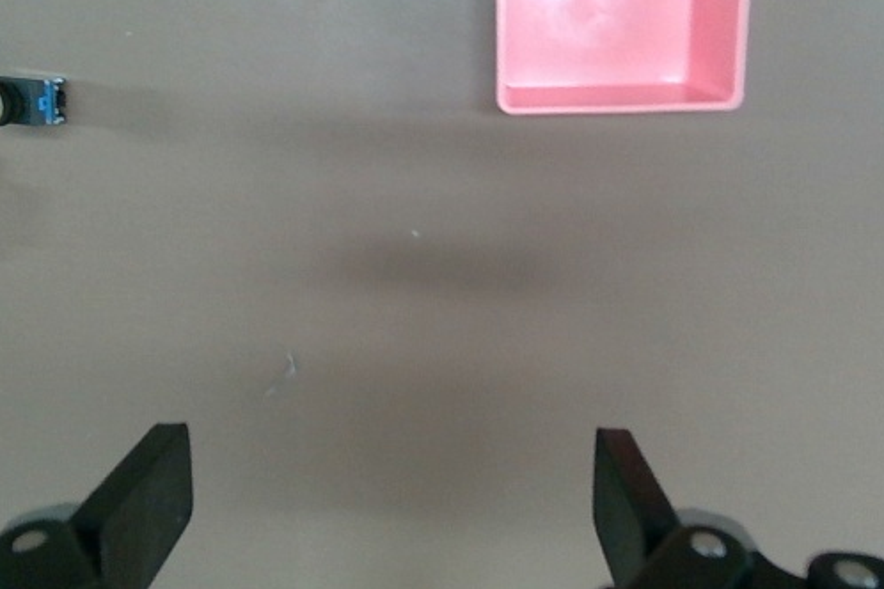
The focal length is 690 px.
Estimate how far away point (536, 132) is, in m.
0.48
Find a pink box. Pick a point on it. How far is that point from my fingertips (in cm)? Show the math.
Where the fingertips would meet: at (399, 446), depth ≈ 16.4 cm
Pink box: at (620, 11), depth ≈ 45.9 cm
Ahead = object depth - fingertip depth = 45.9 - 16.4 = 29.5 cm
Right of the fingertips ≈ 12.8 cm
Down from the fingertips ≈ -18.3 cm
Distance = √(ahead² + right² + down²) = √(29.5² + 12.8² + (-18.3)²) = 37.0 cm
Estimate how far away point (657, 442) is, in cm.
53.6
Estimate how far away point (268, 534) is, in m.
0.55
